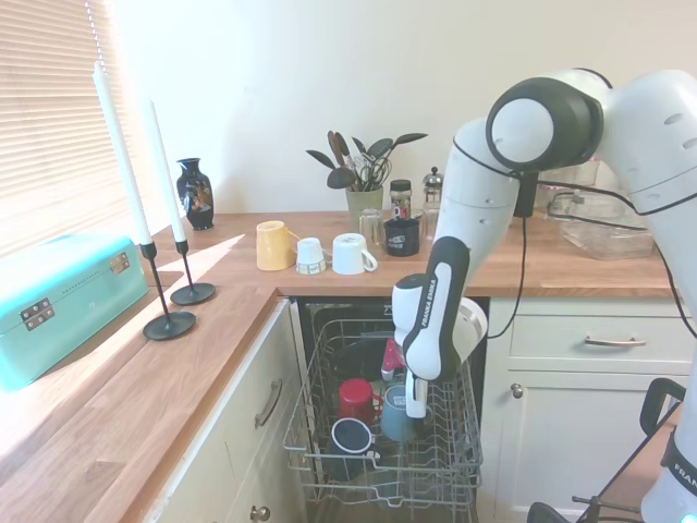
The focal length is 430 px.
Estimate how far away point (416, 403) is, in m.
0.809
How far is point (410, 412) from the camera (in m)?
0.819
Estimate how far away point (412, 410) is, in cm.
81.6
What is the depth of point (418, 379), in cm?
82.0
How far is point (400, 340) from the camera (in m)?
0.835
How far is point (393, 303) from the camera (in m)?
0.809
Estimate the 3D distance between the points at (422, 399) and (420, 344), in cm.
16.0
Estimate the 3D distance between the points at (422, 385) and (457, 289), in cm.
25.3
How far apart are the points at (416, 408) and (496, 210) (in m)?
0.405
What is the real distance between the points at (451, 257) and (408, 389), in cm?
30.2
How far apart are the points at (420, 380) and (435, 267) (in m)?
0.270
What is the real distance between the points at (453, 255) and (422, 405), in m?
0.329
